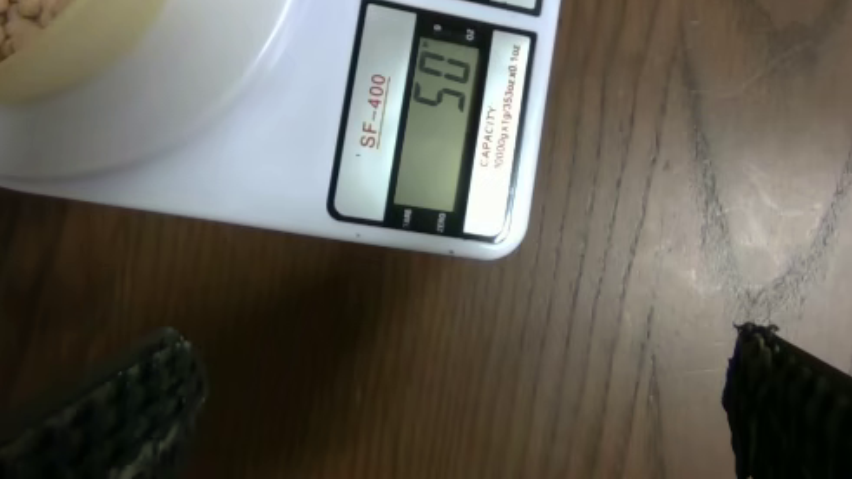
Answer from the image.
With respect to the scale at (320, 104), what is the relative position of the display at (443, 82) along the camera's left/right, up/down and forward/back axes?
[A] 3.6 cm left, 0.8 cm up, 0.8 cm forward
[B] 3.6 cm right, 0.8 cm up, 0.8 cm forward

B

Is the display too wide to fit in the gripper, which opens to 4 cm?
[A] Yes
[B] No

B

